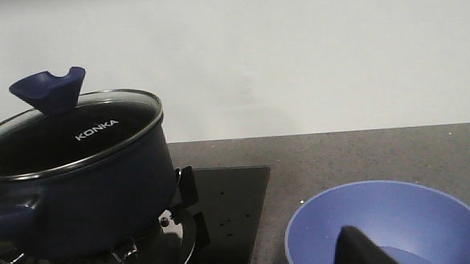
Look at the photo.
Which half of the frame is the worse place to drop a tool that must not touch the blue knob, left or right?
left
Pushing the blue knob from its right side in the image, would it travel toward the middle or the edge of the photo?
the edge
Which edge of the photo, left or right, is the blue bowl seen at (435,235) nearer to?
right
